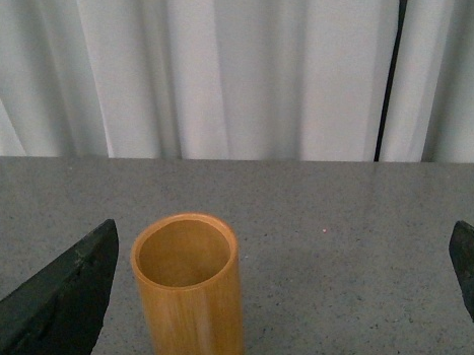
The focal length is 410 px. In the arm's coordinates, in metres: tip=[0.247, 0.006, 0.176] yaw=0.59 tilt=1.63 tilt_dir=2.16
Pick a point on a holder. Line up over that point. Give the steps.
Holder: at (190, 308)
Spot straight below the gripper: below the image
Gap right in the image ≈ -0.050 m
Gap up in the image ≈ 0.120 m
Image right, in the arm's axes = (cos(yaw), sin(yaw)) = (cos(0.59), sin(0.59)) = (0.831, 0.556)
Image up, in the arm's axes = (-sin(yaw), cos(yaw)) = (-0.556, 0.831)
Move = gap right * image right + gap up * image up = -0.050 * (0.831, 0.556) + 0.120 * (-0.556, 0.831) = (-0.108, 0.072) m
Goal = tip + move = (0.247, 0.006) + (-0.108, 0.072) = (0.139, 0.078) m
Distance to move = sqrt((-0.108)^2 + 0.072^2) = 0.130 m
Lined up to begin with (within 0.02 m)? 0.130 >= 0.02, so no
